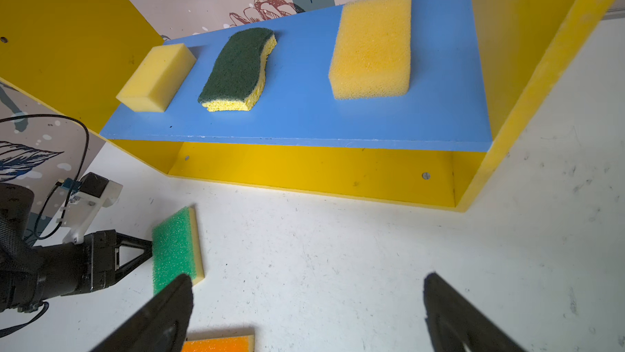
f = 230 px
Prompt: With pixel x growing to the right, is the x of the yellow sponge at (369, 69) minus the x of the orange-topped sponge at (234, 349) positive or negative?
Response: positive

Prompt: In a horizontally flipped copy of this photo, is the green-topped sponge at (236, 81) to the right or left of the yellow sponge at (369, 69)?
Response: right

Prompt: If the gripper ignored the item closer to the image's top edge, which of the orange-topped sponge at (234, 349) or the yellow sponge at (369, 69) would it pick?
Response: the orange-topped sponge

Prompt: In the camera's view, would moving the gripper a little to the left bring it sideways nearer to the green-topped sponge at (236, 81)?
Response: yes

